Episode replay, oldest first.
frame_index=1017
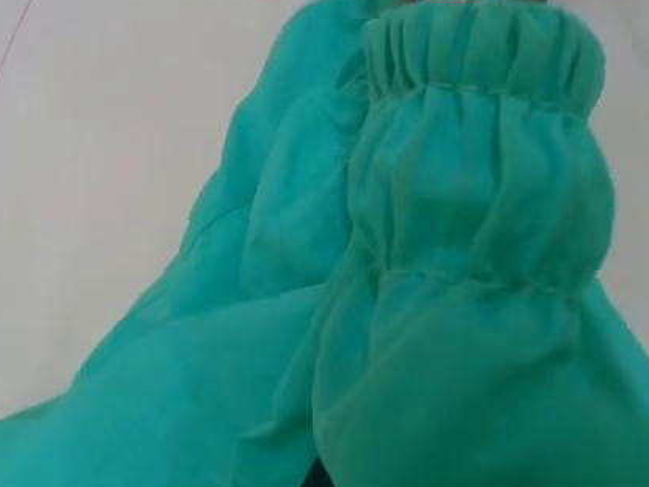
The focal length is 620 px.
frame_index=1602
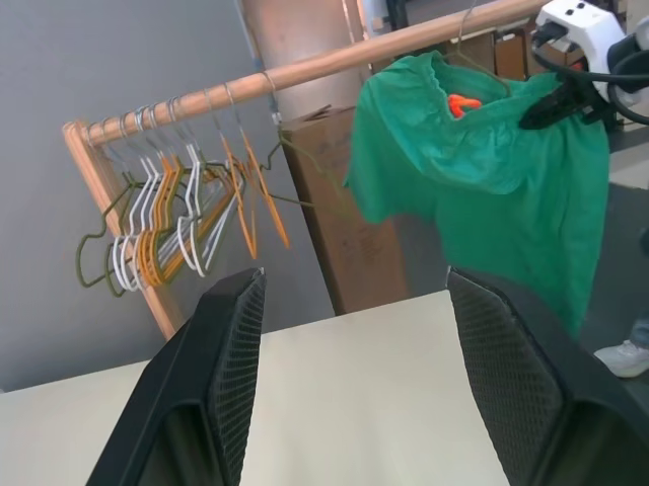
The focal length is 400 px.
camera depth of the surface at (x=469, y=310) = 0.09 m
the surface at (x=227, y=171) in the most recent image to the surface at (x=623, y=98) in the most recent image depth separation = 0.22 m
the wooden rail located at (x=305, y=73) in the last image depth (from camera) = 0.46 m
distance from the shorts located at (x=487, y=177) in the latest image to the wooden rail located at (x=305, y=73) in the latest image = 0.24 m
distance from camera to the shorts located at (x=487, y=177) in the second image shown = 0.45 m
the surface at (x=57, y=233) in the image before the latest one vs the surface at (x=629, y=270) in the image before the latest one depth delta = 0.05 m
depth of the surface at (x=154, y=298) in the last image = 0.56 m
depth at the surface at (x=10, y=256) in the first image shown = 0.28 m
